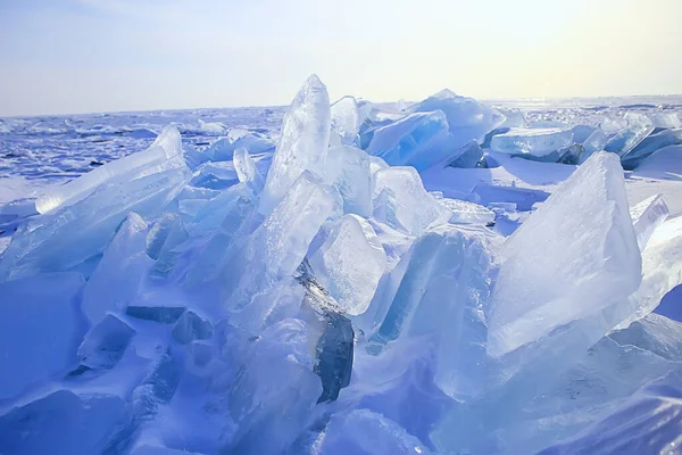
Q1. Longest side of the translucent ice chunk seen at (567, 262) — how long in metres? Answer in a sentence.
A1. At its longest, the translucent ice chunk seen at (567, 262) measures roughly 0.70 m.

Q2. What's the camera's distance to the translucent ice chunk seen at (567, 262) in metres? Answer in a sentence.
A2. The camera sees the translucent ice chunk seen at (567, 262) at a depth of 1.67 m.

